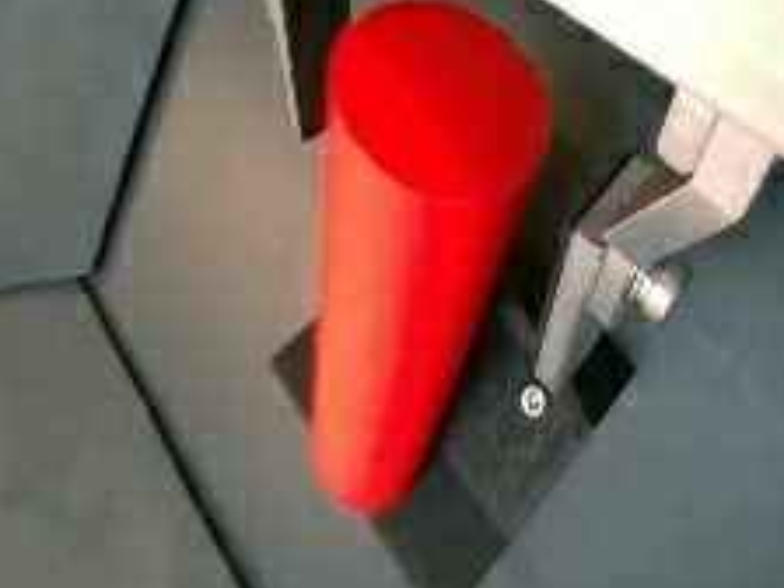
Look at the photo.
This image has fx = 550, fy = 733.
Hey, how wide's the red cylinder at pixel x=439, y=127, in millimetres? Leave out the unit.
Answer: 44
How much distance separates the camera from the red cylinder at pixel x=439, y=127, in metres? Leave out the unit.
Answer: 0.116
